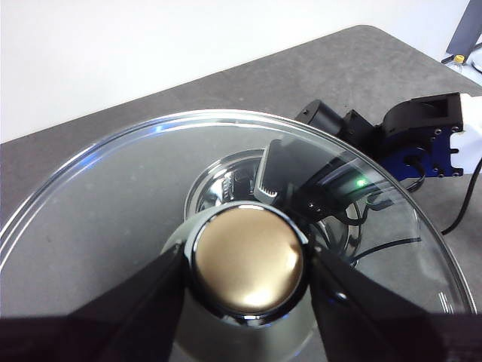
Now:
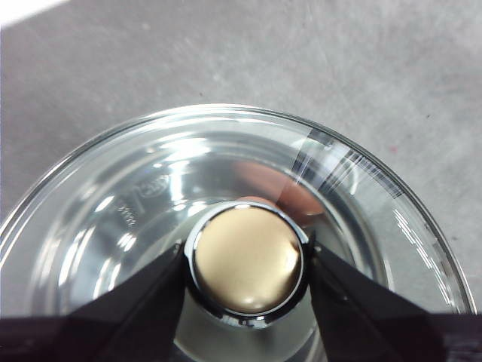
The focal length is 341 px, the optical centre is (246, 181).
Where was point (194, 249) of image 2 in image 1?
moved
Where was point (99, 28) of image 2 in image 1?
[213, 97]
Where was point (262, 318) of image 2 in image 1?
moved
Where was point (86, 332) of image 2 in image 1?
on the gripper
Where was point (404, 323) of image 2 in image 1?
on the gripper
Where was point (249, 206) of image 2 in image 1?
moved
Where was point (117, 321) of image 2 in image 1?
on the gripper
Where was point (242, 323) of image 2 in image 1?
moved
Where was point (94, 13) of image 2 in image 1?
[211, 89]
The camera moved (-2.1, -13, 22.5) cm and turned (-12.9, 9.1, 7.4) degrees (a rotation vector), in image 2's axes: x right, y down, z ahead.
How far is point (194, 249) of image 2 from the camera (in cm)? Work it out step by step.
In image 1: it moved, so can't triangulate
Depth ≈ 11.1 cm
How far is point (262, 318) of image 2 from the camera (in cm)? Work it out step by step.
In image 1: it moved, so can't triangulate
Depth ≈ 10.3 cm
